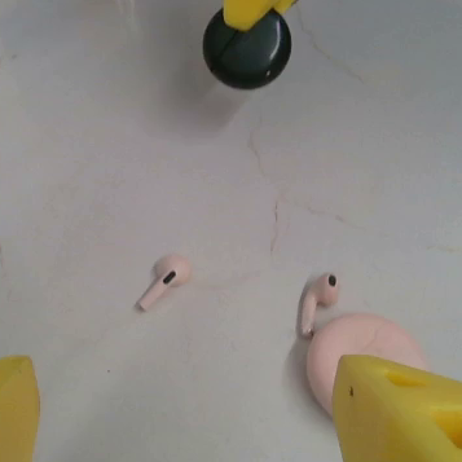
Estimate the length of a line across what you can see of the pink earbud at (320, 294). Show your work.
Physical size ~ 2.8 cm
Edges: (300, 323), (334, 276)
Size in the image = sqrt((334 - 300)**2 + (323 - 276)**2) = 58 px
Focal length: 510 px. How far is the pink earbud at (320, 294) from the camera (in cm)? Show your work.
Distance from the camera = focal length * physical size / size in the image = 510 * 2.8 / 58 = 24.6 cm
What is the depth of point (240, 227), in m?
0.282
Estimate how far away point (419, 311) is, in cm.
24.3
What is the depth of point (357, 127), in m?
0.329
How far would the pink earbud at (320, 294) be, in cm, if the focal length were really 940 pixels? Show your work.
Distance from the camera = focal length * physical size / size in the image = 940 * 2.8 / 58 = 45.4 cm
